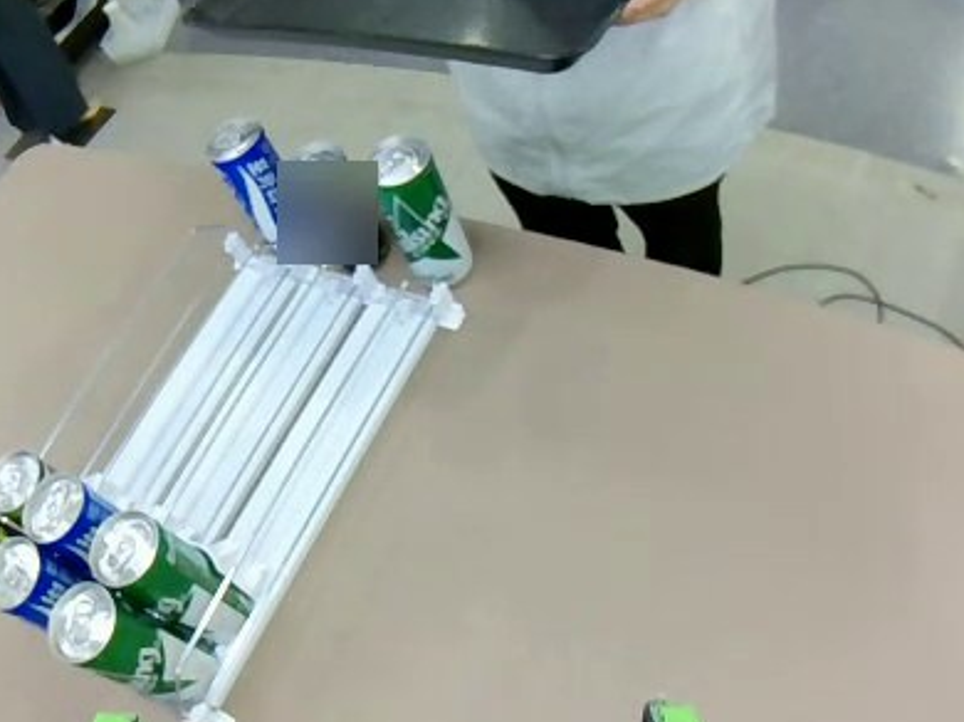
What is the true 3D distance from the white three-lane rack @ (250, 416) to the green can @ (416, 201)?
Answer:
~0.222 m.
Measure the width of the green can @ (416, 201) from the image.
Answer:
~0.052 m.
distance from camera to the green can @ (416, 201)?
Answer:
~0.646 m.
